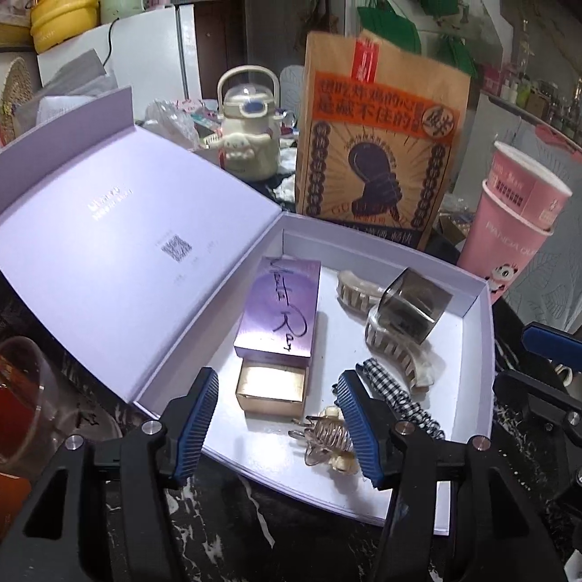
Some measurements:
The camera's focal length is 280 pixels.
Scanning this image right to left, as in Arabic, would you reach the box lid before or after the centre?
A. after B. before
A.
Would swinging the camera left bring the box lid closer to the middle of the image?
A. no B. yes
B.
Is the brown paper bag at <379, 128> less or more of a hazard to an arm working on the left side of the view than to one on the right?
A. more B. less
B.
